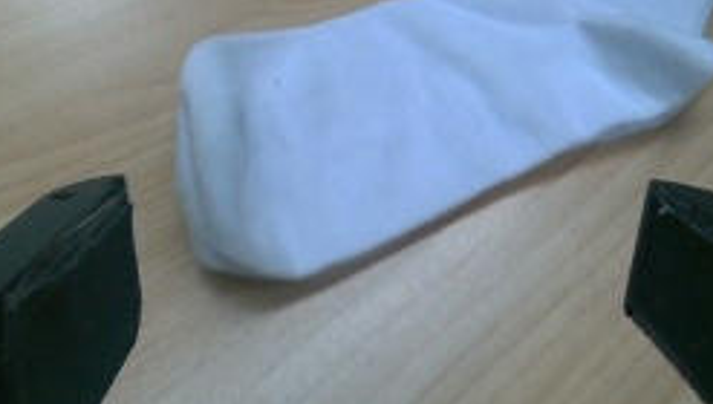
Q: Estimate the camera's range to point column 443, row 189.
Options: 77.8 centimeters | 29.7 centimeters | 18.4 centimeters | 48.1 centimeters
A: 18.4 centimeters
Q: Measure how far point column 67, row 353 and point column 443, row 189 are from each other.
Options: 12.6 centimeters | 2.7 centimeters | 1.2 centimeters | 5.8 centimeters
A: 12.6 centimeters
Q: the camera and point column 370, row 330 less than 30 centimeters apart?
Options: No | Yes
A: Yes
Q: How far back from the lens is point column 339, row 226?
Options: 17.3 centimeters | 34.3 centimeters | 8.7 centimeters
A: 17.3 centimeters
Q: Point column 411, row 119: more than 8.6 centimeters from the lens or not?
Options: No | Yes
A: Yes
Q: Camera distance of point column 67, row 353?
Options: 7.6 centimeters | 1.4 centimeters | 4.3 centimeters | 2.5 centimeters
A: 7.6 centimeters
